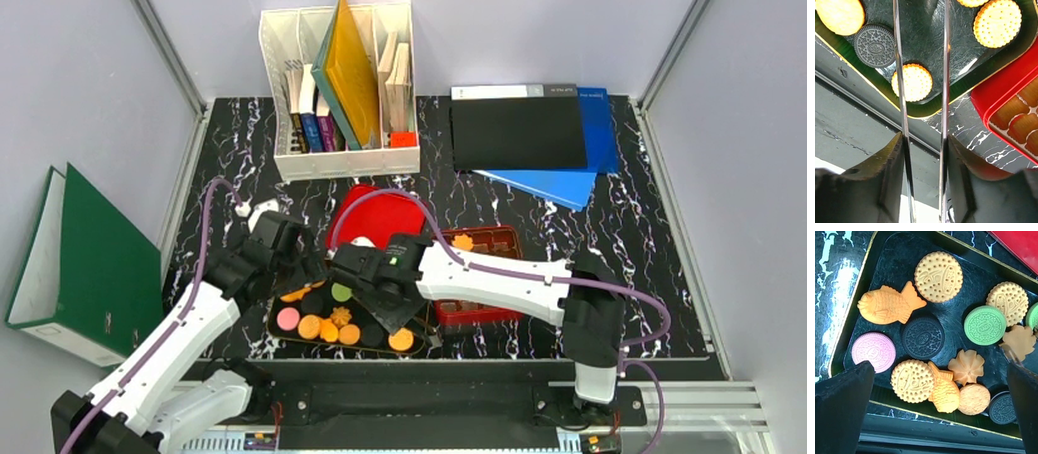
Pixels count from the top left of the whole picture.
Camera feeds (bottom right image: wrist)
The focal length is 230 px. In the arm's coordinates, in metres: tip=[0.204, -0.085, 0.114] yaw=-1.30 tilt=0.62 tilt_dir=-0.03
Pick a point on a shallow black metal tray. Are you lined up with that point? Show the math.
Shallow black metal tray: pixel (894, 265)
Going straight down, the gripper lands at: (924, 332)
Gap right in the picture ≈ -0.027 m
Gap up in the picture ≈ 0.066 m
Picture right, in the arm's axes = (cos(yaw), sin(yaw)) = (cos(-1.30), sin(-1.30)) = (0.267, -0.964)
Picture up, in the arm's axes = (-sin(yaw), cos(yaw)) = (0.964, 0.267)
Move = gap right · picture right + gap up · picture up = -0.027 · (0.267, -0.964) + 0.066 · (0.964, 0.267) = (0.056, 0.044) m
Target = tip + move = (0.204, -0.085) + (0.056, 0.044) = (0.260, -0.041) m
Length of the move = √(0.056² + 0.044²) = 0.071 m
Lined up (within 0.02 m)? 0.071 ≥ 0.02, so no
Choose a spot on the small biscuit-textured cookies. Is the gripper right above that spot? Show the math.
Small biscuit-textured cookies: pixel (939, 276)
Going straight down, the gripper lands at: (924, 332)
Gap right in the picture ≈ 0.014 m
Gap up in the picture ≈ 0.055 m
Picture right, in the arm's axes = (cos(yaw), sin(yaw)) = (cos(-1.30), sin(-1.30)) = (0.267, -0.964)
Picture up, in the arm's axes = (-sin(yaw), cos(yaw)) = (0.964, 0.267)
Move = gap right · picture right + gap up · picture up = 0.014 · (0.267, -0.964) + 0.055 · (0.964, 0.267) = (0.057, 0.001) m
Target = tip + move = (0.204, -0.085) + (0.057, 0.001) = (0.261, -0.084) m
Length of the move = √(0.057² + 0.001²) = 0.057 m
Lined up (within 0.02 m)? 0.057 ≥ 0.02, so no
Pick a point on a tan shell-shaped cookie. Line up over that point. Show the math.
Tan shell-shaped cookie: pixel (1020, 341)
Going straight down, the gripper lands at: (924, 332)
Gap right in the picture ≈ 0.107 m
Gap up in the picture ≈ -0.014 m
Picture right, in the arm's axes = (cos(yaw), sin(yaw)) = (cos(-1.30), sin(-1.30)) = (0.267, -0.964)
Picture up, in the arm's axes = (-sin(yaw), cos(yaw)) = (0.964, 0.267)
Move = gap right · picture right + gap up · picture up = 0.107 · (0.267, -0.964) + (-0.014) · (0.964, 0.267) = (0.015, -0.107) m
Target = tip + move = (0.204, -0.085) + (0.015, -0.107) = (0.219, -0.192) m
Length of the move = √(0.015² + (-0.107)²) = 0.108 m
Lined up already (within 0.02 m)? 0.108 ≥ 0.02, so no
